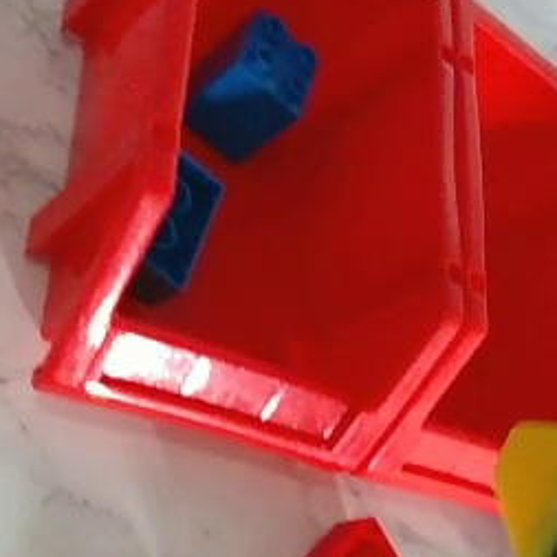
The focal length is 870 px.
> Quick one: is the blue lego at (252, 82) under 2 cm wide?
no
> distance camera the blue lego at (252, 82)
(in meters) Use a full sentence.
The camera sees the blue lego at (252, 82) at a depth of 0.304 m.
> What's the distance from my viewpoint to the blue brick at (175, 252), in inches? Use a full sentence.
The range from the camera to the blue brick at (175, 252) is 11.2 in.
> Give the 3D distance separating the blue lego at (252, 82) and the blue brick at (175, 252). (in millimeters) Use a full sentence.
Between the blue lego at (252, 82) and the blue brick at (175, 252), the distance is 72 mm.
